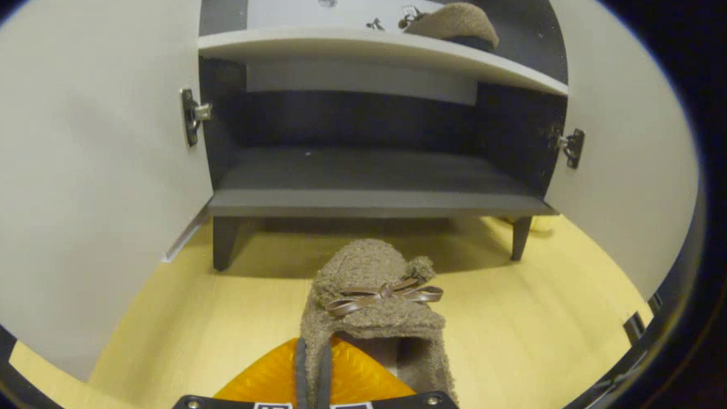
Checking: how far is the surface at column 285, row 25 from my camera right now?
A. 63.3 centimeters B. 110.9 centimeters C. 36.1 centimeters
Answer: C. 36.1 centimeters
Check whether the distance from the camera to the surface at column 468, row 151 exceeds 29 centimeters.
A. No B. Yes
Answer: B. Yes
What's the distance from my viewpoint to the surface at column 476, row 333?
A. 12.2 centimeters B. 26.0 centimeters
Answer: B. 26.0 centimeters
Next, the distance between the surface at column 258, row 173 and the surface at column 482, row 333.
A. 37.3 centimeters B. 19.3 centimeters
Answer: A. 37.3 centimeters
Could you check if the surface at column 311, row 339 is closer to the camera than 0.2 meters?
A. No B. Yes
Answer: B. Yes
